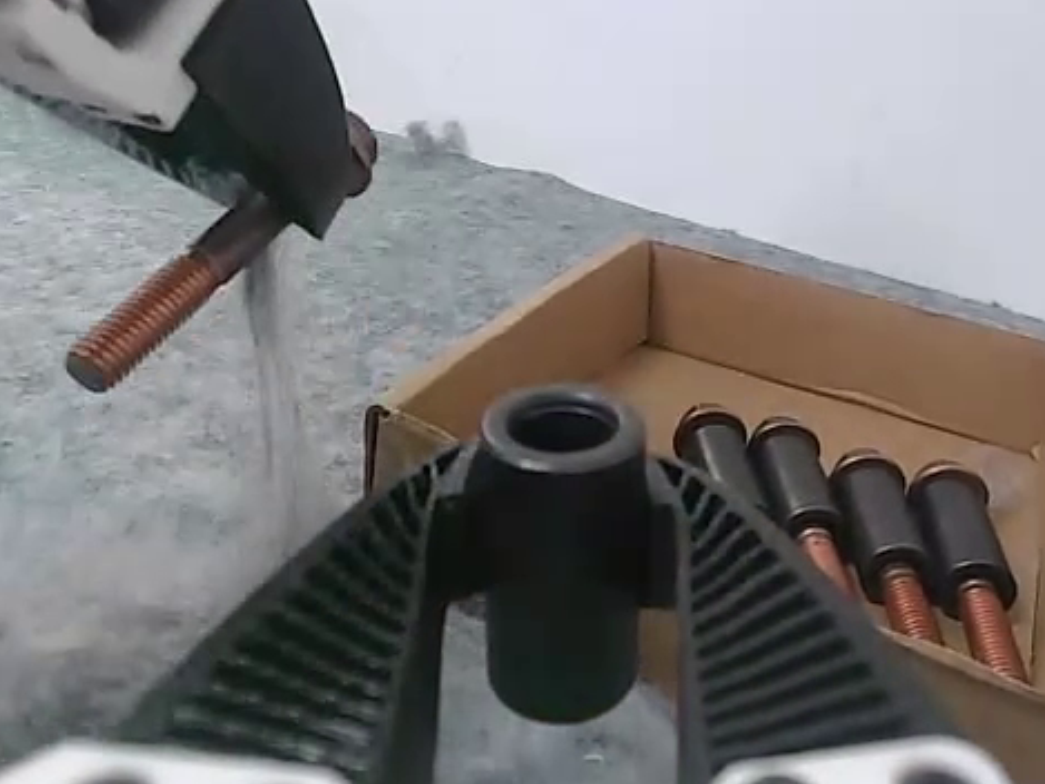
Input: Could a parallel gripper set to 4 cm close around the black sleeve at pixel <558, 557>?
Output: yes
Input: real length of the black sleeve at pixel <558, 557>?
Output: 3.9 cm
